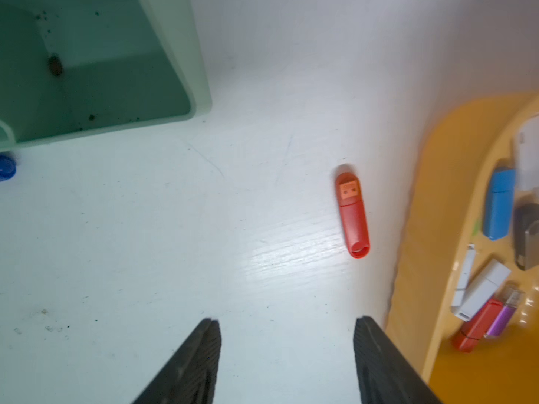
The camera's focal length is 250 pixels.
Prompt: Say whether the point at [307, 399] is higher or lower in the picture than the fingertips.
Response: Lower.

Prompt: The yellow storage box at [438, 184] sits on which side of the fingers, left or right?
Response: Right.

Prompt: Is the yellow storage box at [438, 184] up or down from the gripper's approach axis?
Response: Up.

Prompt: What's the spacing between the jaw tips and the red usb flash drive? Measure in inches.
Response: About 3.9 inches.

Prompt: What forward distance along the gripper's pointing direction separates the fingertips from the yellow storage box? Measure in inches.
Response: About 2.8 inches.

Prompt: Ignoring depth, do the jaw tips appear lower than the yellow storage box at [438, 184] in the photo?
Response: Yes.

